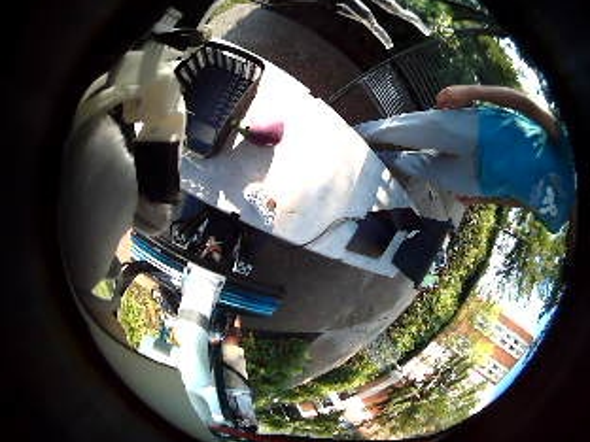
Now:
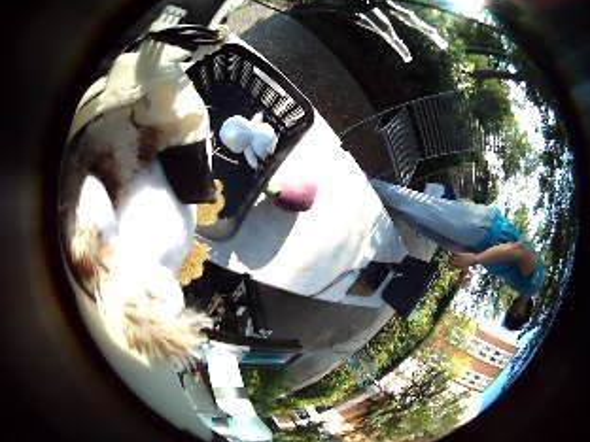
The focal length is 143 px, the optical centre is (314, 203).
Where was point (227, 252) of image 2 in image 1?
[217, 190]
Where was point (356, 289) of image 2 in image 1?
[359, 247]
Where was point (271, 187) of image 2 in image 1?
[242, 125]
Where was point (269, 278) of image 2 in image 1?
[256, 218]
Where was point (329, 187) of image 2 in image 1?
[304, 129]
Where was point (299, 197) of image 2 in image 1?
[267, 129]
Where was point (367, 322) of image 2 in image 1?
[387, 299]
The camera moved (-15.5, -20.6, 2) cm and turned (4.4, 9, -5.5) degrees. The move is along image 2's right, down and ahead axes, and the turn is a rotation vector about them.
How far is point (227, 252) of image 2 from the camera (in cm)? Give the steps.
In image 1: (217, 190)
Lens distortion: too large to triangulate
Estimated depth ~ 39.2 cm
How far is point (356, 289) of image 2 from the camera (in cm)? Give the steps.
In image 1: (359, 247)
Lens distortion: too large to triangulate
Estimated depth ~ 75.8 cm
